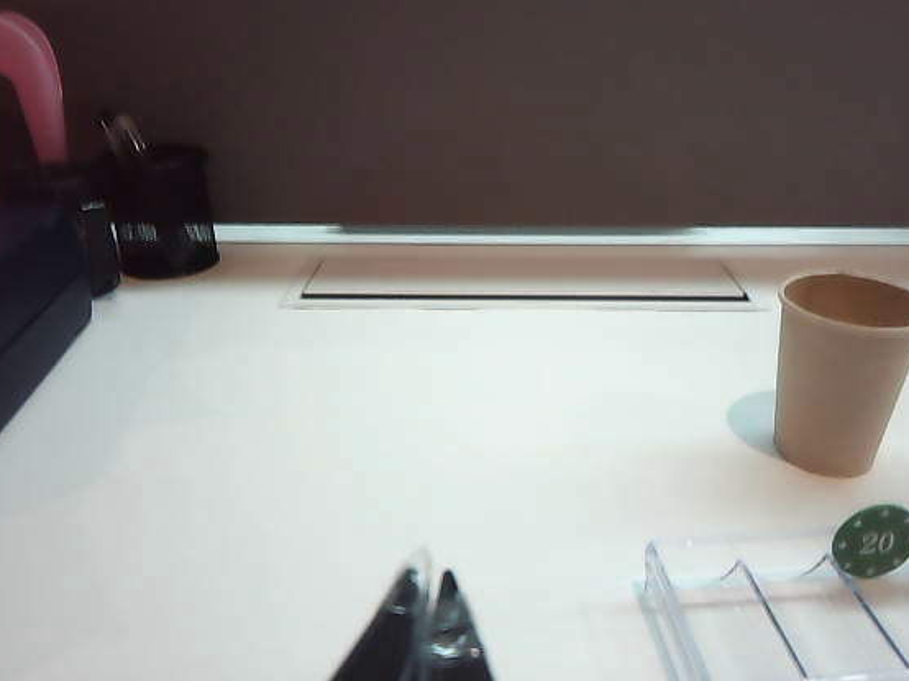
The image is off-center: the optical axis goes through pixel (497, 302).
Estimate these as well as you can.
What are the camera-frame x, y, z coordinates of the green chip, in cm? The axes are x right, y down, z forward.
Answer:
(15.9, 10.0, 31.6)
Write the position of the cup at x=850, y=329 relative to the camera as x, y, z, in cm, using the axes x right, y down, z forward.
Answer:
(16.5, 1.2, 34.9)
